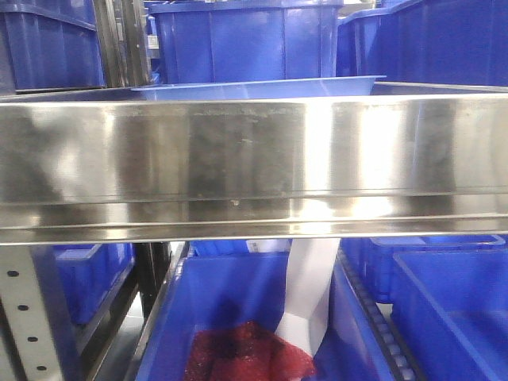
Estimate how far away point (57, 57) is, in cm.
82.2
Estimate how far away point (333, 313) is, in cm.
84.3
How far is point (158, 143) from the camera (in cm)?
26.1
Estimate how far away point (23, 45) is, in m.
0.722
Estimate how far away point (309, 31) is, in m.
0.728
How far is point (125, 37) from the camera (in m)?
0.972
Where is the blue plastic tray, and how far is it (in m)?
(347, 84), 0.501 m
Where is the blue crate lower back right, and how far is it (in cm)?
(374, 255), 100.4 cm
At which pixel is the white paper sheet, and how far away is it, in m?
(311, 262), 0.849 m
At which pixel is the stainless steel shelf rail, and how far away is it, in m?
(297, 167), 0.269 m
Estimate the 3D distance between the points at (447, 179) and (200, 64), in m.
0.571
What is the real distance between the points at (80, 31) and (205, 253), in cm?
60.3
